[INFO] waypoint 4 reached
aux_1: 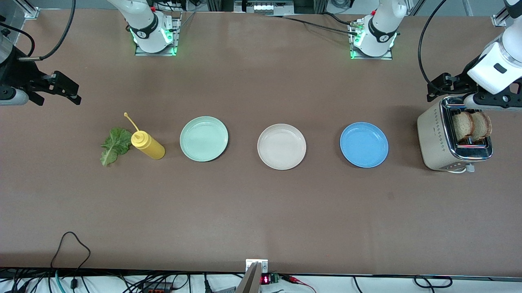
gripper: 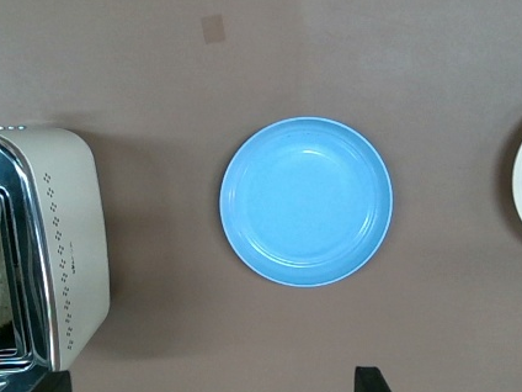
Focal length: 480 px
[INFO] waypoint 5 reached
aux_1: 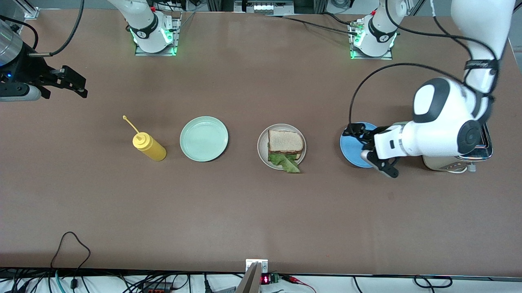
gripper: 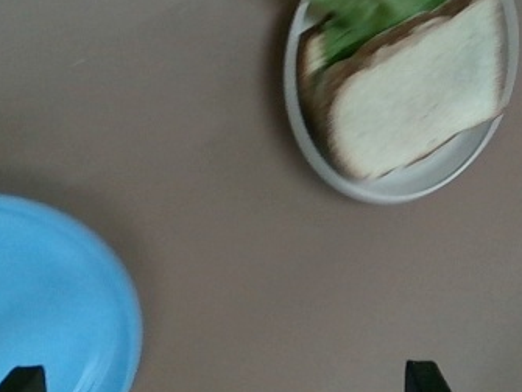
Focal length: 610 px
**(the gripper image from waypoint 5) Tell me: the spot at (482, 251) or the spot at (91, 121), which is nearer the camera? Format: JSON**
{"value": "spot at (91, 121)"}

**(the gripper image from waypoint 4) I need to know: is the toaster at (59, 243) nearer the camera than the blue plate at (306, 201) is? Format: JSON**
{"value": true}

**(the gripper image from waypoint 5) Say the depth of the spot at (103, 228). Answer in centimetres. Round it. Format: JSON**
{"value_cm": 38}

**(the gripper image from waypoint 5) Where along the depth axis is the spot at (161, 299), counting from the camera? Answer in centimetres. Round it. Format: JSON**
{"value_cm": 41}

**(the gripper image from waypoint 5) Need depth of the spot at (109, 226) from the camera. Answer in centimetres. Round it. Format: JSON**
{"value_cm": 38}

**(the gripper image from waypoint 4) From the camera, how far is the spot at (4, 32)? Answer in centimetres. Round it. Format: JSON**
{"value_cm": 54}

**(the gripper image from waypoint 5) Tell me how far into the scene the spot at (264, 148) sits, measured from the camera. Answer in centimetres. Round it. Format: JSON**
{"value_cm": 42}

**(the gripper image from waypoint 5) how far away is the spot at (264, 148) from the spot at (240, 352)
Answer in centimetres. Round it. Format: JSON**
{"value_cm": 15}

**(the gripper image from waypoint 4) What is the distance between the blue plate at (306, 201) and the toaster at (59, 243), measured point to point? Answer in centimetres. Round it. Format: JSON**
{"value_cm": 28}

